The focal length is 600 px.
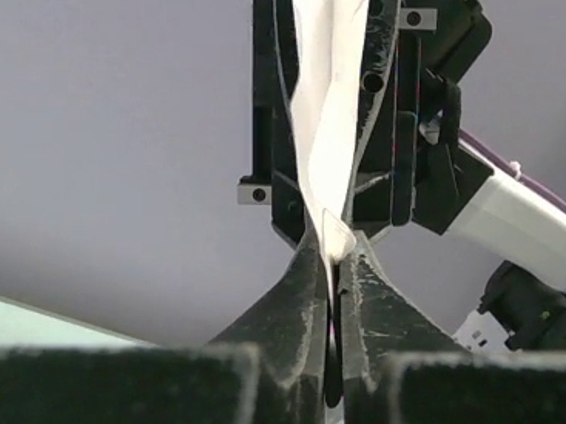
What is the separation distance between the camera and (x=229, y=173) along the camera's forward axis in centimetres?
79.9

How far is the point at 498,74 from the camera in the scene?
738 millimetres

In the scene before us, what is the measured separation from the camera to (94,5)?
704mm

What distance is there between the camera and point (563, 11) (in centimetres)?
70.1

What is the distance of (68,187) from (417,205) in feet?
1.805

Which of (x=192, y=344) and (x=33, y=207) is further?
(x=192, y=344)

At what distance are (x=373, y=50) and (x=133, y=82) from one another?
1.844 ft

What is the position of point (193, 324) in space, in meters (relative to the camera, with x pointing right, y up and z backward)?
(-0.127, -0.162, -0.905)

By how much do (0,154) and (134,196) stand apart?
0.170 meters

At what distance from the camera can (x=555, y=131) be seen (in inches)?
30.51

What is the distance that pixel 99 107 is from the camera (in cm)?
76.0

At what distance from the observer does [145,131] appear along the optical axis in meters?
0.774

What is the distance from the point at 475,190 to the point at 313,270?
32.4 centimetres

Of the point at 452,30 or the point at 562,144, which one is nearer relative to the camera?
the point at 452,30

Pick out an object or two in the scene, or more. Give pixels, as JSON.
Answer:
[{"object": "filter", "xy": [329, 93]}]

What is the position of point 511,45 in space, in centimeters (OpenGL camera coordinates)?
(28.7, 21.0, -72.2)

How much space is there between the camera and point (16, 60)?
736 mm

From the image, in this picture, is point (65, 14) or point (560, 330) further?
point (65, 14)
